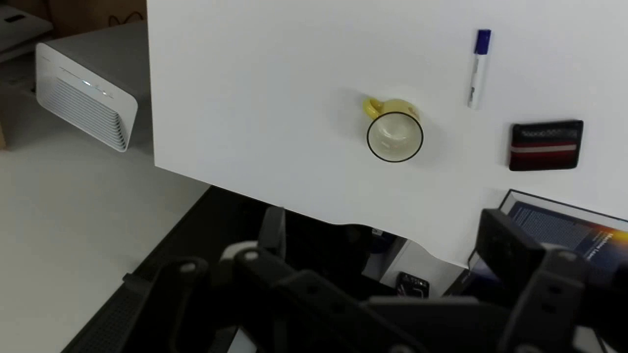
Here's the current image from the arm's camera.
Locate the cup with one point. column 395, row 137
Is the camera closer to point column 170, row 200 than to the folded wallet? No
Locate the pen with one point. column 476, row 68
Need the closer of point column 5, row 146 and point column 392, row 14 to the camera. Point column 392, row 14
